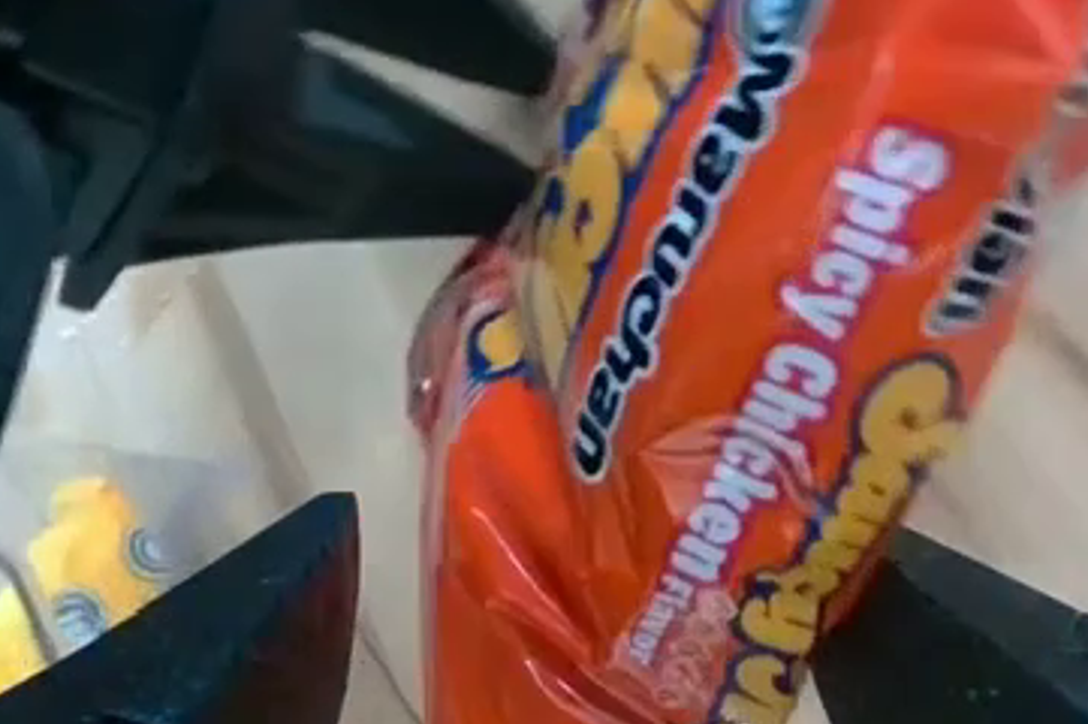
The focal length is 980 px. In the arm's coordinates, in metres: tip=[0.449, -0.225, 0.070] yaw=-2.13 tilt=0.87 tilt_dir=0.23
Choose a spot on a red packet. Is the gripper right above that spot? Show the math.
Red packet: pixel (812, 321)
Where the gripper would land: (597, 545)
Error right in the image ~ 0.033 m
Error up in the image ~ 0.016 m
Image right, in the arm's axes = (cos(yaw), sin(yaw)) = (cos(-2.13), sin(-2.13)) = (-0.531, -0.848)
Image up, in the arm's axes = (-sin(yaw), cos(yaw)) = (0.848, -0.531)
Move = error right * image right + error up * image up = 0.033 * (-0.531, -0.848) + 0.016 * (0.848, -0.531) = (-0.004, -0.036) m
New position = tip + move = (0.449, -0.225) + (-0.004, -0.036) = (0.445, -0.261) m
Length of the move = sqrt((-0.004)**2 + (-0.036)**2) = 0.036 m
Lined up (within 0.02 m)? 0.036 >= 0.02, so no
